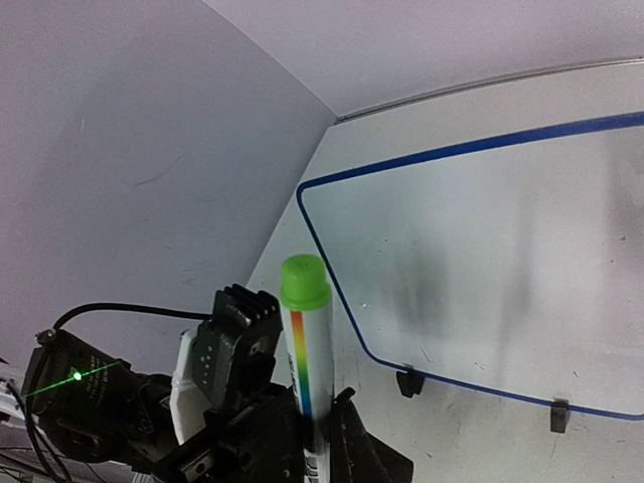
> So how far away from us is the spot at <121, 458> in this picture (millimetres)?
The camera is 183 mm from the spot at <121, 458>.
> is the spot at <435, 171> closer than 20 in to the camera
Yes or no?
Yes
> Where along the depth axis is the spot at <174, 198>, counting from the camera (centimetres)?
Its depth is about 64.2 cm.
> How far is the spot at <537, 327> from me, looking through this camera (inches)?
Its depth is about 7.7 in.
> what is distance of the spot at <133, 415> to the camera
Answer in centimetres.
I'd say 18.1 cm.
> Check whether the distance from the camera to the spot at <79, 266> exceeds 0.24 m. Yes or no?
Yes
